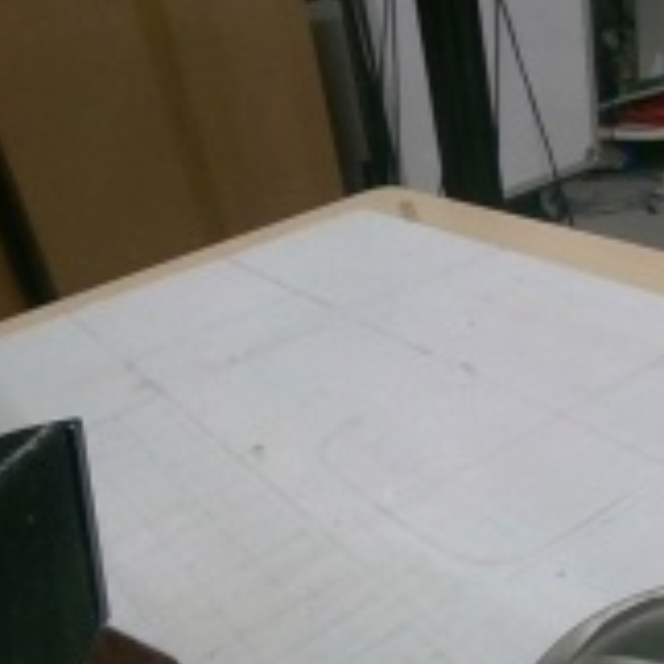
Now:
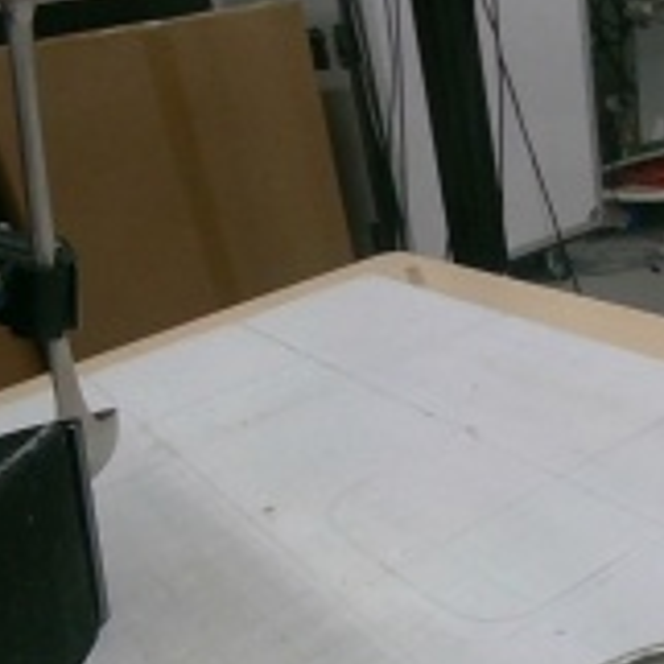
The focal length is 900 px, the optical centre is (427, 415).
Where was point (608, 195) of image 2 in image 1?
[604, 134]
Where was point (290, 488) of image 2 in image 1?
[281, 427]
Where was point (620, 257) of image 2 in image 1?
[617, 198]
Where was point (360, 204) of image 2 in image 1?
[352, 140]
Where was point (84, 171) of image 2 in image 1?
[67, 104]
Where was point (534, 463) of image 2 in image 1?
[533, 401]
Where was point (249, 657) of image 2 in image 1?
[238, 600]
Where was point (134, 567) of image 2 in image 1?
[118, 507]
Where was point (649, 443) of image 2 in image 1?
[653, 380]
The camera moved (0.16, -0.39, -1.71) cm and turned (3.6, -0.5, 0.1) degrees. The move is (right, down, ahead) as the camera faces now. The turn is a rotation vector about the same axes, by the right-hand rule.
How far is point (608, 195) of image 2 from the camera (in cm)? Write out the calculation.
In image 1: (604, 134)
Lens distortion: small
With the camera's turn undone = (604, 134) rotated by (-3.6, 0.5, -0.1) degrees = (609, 194)
Shift in x = 609 − 608 = 1 px, too small to triangulate
Estimated depth ≈ 319.5 cm
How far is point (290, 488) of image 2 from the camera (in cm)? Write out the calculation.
In image 1: (281, 427)
Lens distortion: small
With the camera's turn undone = (281, 427) rotated by (-3.6, 0.5, -0.1) degrees = (289, 484)
Shift in y = 484 − 488 = -4 px, too small to triangulate
Estimated depth ≈ 47.4 cm
